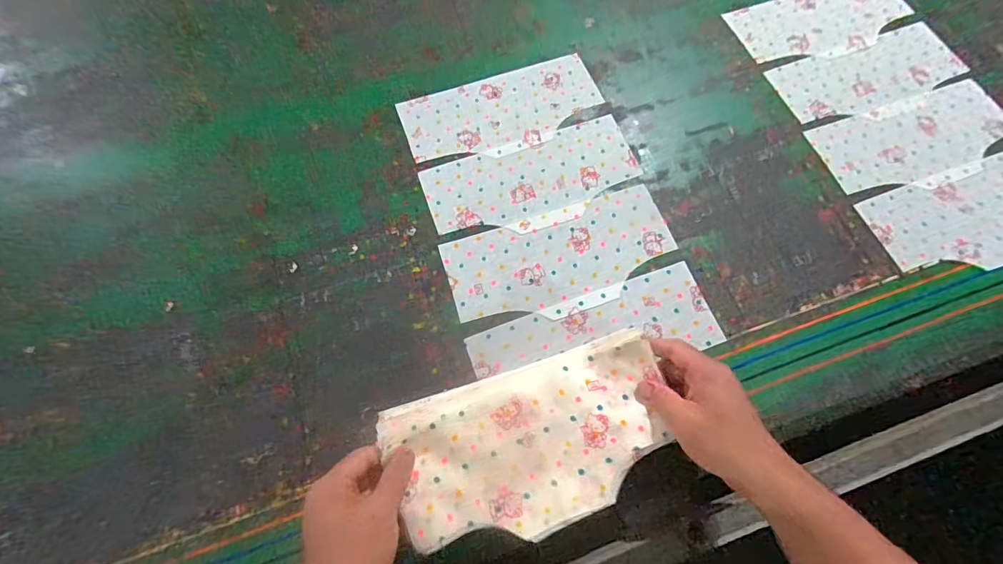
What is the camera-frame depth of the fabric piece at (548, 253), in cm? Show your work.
Opposite edges: (451, 289), (666, 224)
Real size across the line of sight ≈ 27.9 cm
Size in pixels = √((666 − 451)² + (289 − 224)²) = 225 px
Focal length ≈ 470 px
Distance from the camera = focal length × real size ÷ size in pixels = 470 × 27.9 ÷ 225 = 58.3 cm
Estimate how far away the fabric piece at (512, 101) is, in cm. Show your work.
Opposite edges: (406, 140), (597, 85)
Real size across the line of sight ≈ 28.2 cm
Size in pixels = √((597 − 406)² + (140 − 85)²) = 199 px
Distance from the camera = focal length × real size ÷ size in pixels = 470 × 28.2 ÷ 199 = 66.6 cm
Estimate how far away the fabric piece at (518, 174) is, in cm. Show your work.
Opposite edges: (429, 209), (630, 149)
Real size across the line of sight ≈ 27.9 cm
Size in pixels = √((630 − 429)² + (209 − 149)²) = 210 px
Distance from the camera = focal length × real size ÷ size in pixels = 470 × 27.9 ÷ 210 = 62.4 cm
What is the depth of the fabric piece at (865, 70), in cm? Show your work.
Opposite edges: (783, 101), (949, 48)
Real size across the line of sight ≈ 25.5 cm
Size in pixels = √((949 − 783)² + (101 − 48)²) = 174 px
Distance from the camera = focal length × real size ÷ size in pixels = 470 × 25.5 ÷ 174 = 68.9 cm
